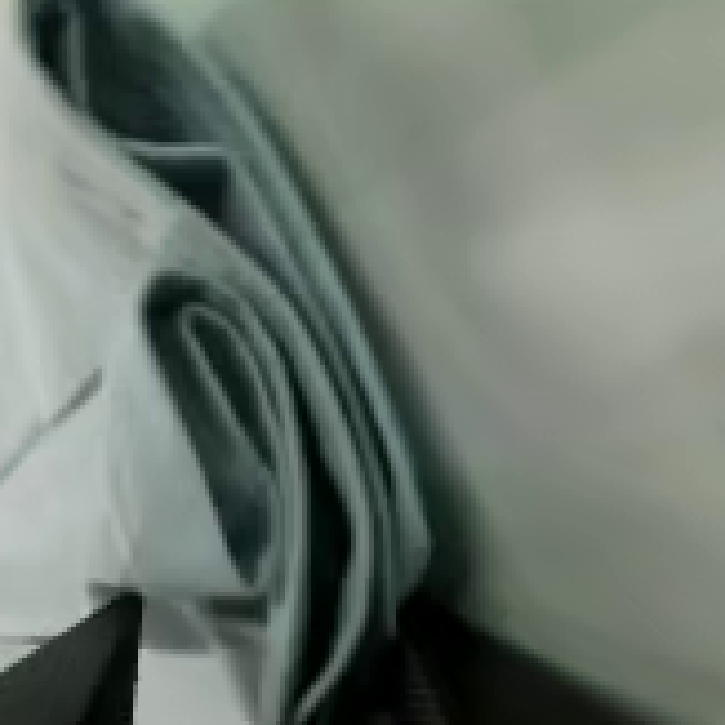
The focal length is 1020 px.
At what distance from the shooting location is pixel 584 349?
12.8cm

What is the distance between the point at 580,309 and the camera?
0.413ft

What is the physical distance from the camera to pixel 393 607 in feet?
0.529

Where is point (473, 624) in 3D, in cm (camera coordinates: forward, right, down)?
(16.5, 1.8, 4.2)

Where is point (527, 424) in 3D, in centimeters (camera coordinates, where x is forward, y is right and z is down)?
(13.9, 2.2, 0.8)

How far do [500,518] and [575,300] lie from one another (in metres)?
0.040

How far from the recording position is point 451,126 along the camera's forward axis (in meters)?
0.127

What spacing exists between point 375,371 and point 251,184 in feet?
0.111

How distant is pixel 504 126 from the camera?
12.2cm

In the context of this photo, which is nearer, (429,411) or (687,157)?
(687,157)

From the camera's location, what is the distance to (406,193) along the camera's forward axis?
0.137 m

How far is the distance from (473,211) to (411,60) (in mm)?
20

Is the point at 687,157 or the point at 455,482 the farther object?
the point at 455,482

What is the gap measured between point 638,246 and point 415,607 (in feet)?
0.263

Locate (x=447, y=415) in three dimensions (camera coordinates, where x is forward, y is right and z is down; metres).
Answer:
(0.149, 0.012, 0.008)

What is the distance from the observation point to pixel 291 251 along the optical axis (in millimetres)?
154

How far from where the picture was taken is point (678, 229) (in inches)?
4.45

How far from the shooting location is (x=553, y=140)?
0.389 feet

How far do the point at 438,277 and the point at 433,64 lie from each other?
0.028 m
